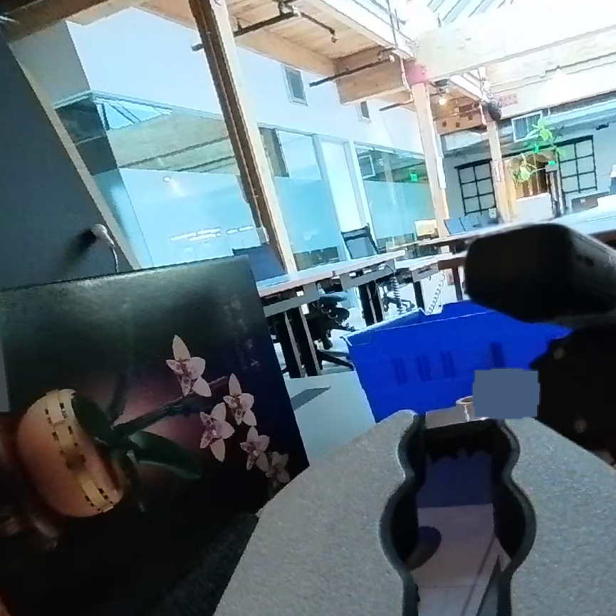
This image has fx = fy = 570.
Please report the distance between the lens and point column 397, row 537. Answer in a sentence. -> Measured from the camera, point column 397, row 537 is 4in away.
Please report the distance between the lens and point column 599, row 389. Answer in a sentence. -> Measured from the camera, point column 599, row 389 is 9in away.
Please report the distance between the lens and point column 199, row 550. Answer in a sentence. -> Measured from the camera, point column 199, row 550 is 14in away.
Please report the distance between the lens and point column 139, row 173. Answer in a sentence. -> Measured from the camera, point column 139, row 173 is 215in away.
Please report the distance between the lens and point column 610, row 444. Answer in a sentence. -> Measured from the camera, point column 610, row 444 is 9in away.
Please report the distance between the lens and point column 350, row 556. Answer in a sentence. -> Measured from the camera, point column 350, row 556 is 3in away.
